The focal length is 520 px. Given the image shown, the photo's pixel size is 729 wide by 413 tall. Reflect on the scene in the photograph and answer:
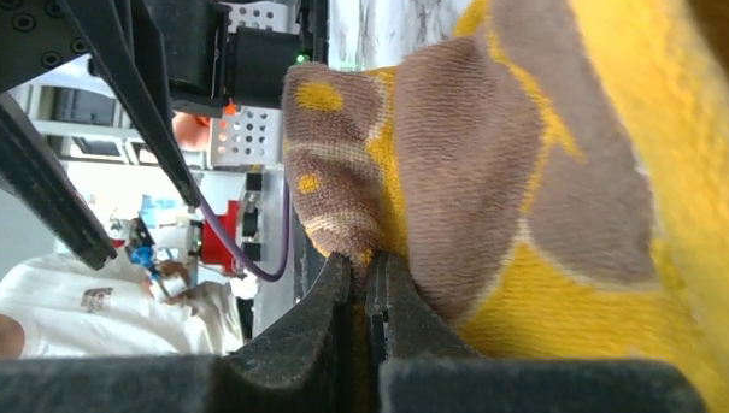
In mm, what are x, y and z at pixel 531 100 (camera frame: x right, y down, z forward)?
(34, -21, 103)

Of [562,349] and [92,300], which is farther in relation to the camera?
[92,300]

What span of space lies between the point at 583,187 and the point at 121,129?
2.27 metres

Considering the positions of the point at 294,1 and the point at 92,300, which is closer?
the point at 294,1

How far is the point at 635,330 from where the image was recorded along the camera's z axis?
81mm

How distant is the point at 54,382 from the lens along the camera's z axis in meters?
0.03

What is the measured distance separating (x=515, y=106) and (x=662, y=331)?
2.04 inches

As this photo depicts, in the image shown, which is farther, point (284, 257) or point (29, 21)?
point (284, 257)

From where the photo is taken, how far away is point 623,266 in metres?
0.08

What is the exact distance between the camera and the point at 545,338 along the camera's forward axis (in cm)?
9.8

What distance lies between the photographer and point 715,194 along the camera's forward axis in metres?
0.06

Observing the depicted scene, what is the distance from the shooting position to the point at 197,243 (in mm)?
1159

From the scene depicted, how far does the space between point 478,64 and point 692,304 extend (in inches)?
2.75

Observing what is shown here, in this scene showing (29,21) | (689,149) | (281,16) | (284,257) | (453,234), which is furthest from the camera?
(284,257)

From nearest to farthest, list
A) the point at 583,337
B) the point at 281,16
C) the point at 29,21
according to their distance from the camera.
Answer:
1. the point at 583,337
2. the point at 29,21
3. the point at 281,16

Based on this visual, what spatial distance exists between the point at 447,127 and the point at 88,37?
8.9 cm

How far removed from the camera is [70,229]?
130 millimetres

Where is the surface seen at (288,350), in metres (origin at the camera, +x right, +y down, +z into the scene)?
(-0.011, 0.021, 0.078)

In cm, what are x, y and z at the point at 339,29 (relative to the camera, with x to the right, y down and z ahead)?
(-1.7, -12.3, 36.1)

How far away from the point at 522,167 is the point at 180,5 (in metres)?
0.34

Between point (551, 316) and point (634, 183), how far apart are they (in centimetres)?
3.1

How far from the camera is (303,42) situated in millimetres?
412

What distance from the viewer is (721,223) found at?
60mm
